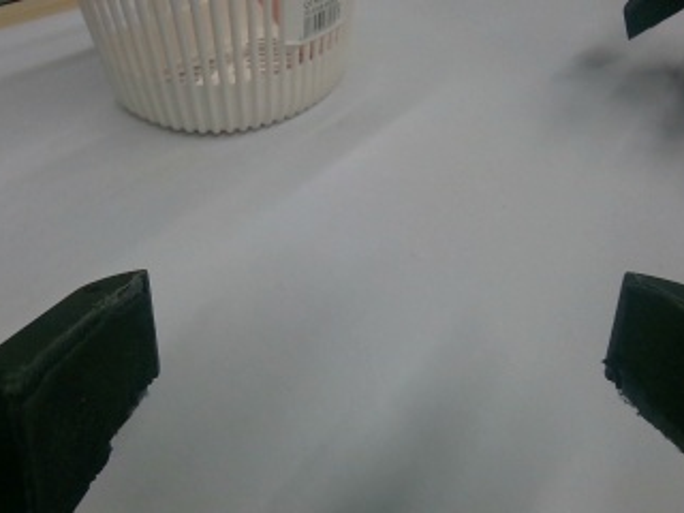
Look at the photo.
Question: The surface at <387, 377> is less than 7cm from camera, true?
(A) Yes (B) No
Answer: (B)

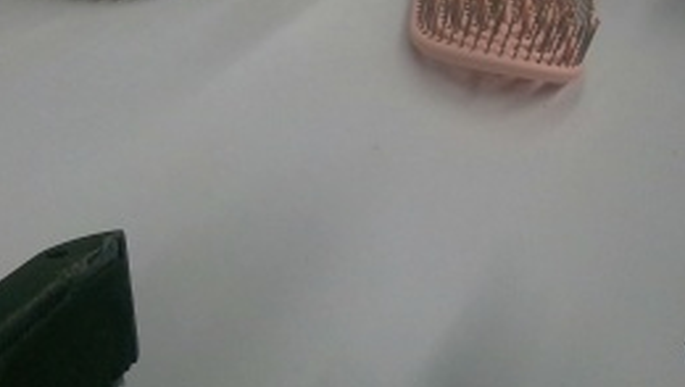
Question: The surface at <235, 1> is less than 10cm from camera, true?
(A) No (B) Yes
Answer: (A)

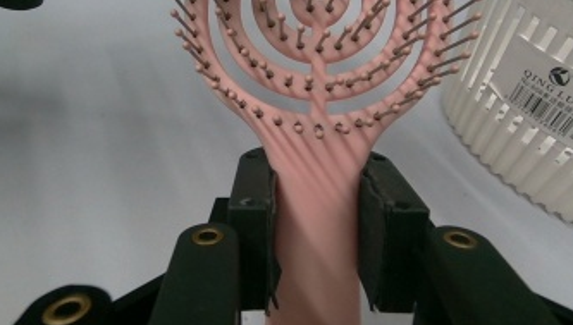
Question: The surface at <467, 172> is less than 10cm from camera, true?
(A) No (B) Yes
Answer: (A)

